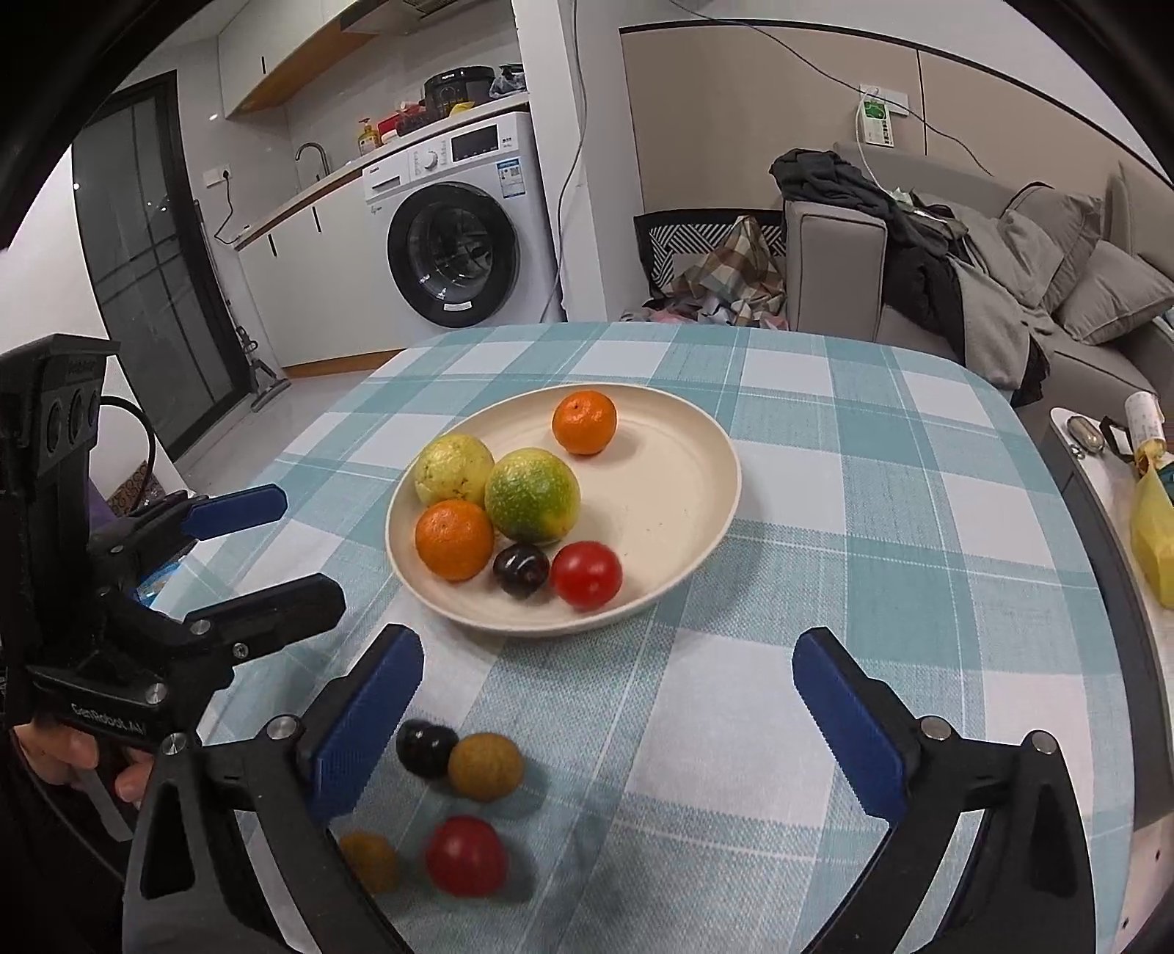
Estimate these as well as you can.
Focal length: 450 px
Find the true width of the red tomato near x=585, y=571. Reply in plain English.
30 mm, roughly.
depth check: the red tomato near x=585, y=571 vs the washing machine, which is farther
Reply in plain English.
It would be the washing machine.
